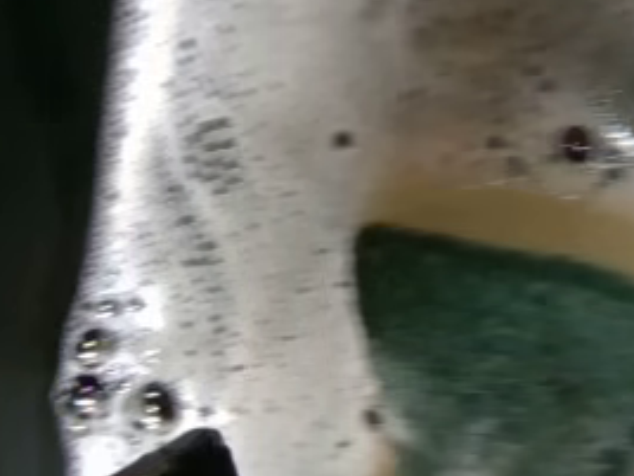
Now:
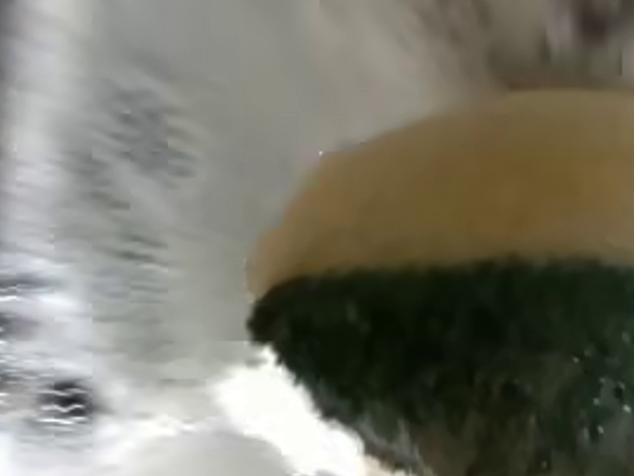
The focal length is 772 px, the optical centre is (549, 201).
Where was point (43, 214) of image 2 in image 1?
[155, 247]
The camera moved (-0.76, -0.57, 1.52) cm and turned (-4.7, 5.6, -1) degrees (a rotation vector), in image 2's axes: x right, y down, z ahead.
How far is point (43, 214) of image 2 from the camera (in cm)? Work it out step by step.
Same point in image 1: (155, 247)
Lens distortion: small
Corrected for the turn = (155, 247) rotated by (4.7, -5.6, 1) degrees = (55, 176)
Parallax in y = 176 - 214 = -38 px
Pixels from centre = 176 - 201 = -25 px
Depth = (focal length × move down - pixels from centre × move ahead) / parallax = (772 × (-0.57) - (-25) × 1.52) / (-38) = (-440.04 - (-38)) / (-38) = -402.04 / (-38) = 10.6 cm
